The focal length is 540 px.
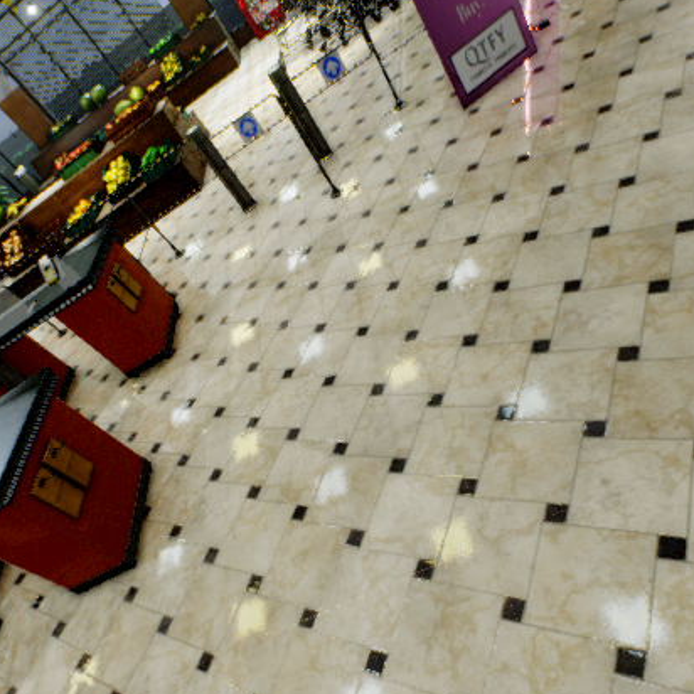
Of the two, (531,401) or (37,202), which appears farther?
(37,202)

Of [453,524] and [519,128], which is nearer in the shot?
[453,524]

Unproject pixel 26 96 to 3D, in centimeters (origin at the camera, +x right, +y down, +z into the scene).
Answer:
(-813, -619, 1499)

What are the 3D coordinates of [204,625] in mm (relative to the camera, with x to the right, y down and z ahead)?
(-762, 1498, 2724)

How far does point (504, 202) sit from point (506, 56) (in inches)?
83.9

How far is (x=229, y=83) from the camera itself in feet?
42.1

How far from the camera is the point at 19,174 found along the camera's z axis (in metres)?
15.4

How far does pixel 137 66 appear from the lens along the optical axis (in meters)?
14.1

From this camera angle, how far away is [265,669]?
235 centimetres

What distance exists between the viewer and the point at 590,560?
1967 mm

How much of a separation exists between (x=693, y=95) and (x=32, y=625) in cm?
559

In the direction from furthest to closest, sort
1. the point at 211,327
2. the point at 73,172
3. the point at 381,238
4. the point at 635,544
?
1. the point at 73,172
2. the point at 211,327
3. the point at 381,238
4. the point at 635,544

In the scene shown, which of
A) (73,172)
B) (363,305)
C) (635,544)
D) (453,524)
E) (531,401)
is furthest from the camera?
(73,172)

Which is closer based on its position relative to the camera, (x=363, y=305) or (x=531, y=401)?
(x=531, y=401)

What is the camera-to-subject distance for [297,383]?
3.80 meters

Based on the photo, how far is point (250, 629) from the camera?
2.56m

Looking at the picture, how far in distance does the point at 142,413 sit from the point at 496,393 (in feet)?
10.5

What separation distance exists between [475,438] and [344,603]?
1027mm

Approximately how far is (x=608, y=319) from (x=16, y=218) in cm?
970

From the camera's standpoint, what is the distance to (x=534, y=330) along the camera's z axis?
9.71ft

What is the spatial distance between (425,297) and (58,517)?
263 cm

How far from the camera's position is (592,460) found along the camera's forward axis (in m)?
2.25

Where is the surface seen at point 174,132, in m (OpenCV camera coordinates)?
(-2.58, -3.13, 8.71)
